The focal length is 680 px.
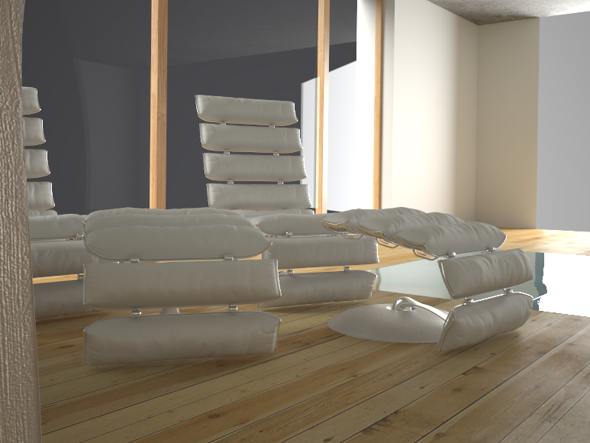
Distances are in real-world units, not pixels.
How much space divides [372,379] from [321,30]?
4.43m

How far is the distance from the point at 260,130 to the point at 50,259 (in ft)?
4.51

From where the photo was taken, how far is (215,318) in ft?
6.58

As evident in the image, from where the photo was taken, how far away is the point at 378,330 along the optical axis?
2.36 meters

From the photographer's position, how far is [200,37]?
4.63 m

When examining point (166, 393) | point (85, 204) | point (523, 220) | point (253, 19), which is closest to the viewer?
point (166, 393)

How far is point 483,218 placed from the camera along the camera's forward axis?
324 inches

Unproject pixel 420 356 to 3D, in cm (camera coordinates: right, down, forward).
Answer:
(39, 42, 213)

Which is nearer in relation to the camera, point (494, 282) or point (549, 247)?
point (494, 282)

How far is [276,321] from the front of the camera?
204cm

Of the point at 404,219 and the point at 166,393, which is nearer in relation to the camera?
the point at 166,393

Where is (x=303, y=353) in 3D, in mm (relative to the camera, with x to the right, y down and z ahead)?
(26, 412, 2145)

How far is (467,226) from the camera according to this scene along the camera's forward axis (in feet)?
7.89

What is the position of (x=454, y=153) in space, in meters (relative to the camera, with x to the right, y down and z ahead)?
(1.83, -0.79, 7.74)

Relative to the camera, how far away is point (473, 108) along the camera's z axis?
26.7 ft

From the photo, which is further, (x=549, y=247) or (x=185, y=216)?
(x=549, y=247)

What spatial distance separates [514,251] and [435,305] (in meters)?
0.64

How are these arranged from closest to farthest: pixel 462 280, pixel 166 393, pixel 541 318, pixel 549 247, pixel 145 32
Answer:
pixel 166 393 < pixel 462 280 < pixel 541 318 < pixel 145 32 < pixel 549 247

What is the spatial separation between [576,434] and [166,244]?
1203 millimetres

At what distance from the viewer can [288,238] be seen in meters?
2.80

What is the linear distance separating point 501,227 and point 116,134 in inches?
212

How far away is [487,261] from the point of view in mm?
2234

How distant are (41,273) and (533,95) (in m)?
6.70
